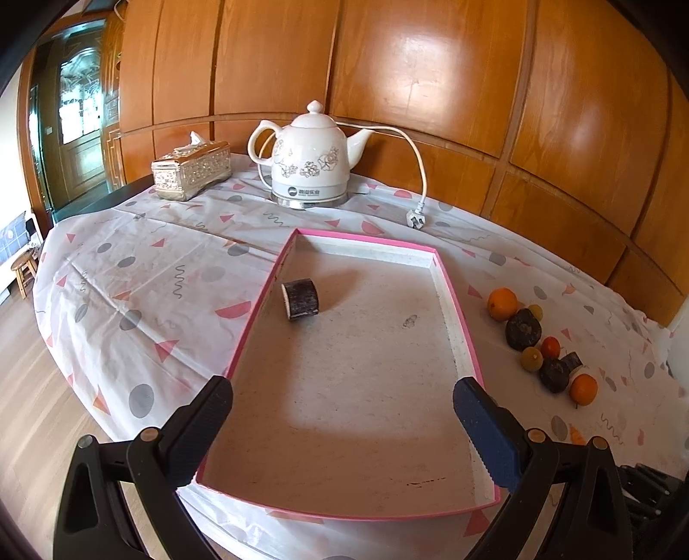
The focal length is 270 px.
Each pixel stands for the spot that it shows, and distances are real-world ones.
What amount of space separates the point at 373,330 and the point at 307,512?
17.3cm

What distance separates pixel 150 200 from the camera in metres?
0.470

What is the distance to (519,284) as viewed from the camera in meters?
0.363

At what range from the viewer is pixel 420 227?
0.445 m

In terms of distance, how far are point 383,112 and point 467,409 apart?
1.812 ft

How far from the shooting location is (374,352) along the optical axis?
23.2 centimetres

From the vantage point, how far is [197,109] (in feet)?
1.848

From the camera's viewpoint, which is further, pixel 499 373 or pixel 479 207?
pixel 479 207

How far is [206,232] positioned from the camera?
0.368 m

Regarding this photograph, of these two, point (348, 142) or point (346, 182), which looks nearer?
point (348, 142)

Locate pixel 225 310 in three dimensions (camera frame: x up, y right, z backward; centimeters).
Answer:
(-1.0, -11.9, -25.2)

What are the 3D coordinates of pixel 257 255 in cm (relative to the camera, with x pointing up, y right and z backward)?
(5.8, -11.0, -33.0)

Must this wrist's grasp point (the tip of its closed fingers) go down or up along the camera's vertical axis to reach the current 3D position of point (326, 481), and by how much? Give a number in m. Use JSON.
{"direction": "down", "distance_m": 0.084}

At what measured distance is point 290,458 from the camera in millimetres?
154

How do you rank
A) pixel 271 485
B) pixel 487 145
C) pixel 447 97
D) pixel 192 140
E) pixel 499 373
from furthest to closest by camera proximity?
pixel 192 140 → pixel 487 145 → pixel 447 97 → pixel 499 373 → pixel 271 485

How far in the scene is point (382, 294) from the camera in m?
0.292

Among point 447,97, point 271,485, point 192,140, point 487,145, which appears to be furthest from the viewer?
point 192,140

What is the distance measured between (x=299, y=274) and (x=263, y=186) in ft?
1.092

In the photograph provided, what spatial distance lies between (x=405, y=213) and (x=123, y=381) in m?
0.510

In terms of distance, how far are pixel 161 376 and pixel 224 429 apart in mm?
78

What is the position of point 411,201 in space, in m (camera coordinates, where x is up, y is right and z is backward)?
(0.200, 0.140, -0.498)

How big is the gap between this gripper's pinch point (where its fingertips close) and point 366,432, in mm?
78

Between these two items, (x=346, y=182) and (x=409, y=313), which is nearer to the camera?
(x=409, y=313)

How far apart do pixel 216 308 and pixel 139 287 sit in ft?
0.413

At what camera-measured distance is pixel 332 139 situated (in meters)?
0.396

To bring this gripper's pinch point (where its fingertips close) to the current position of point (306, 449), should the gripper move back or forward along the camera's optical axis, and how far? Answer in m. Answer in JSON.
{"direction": "forward", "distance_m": 0.030}

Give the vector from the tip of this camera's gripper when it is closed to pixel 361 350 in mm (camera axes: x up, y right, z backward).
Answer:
(-9, 18, -101)
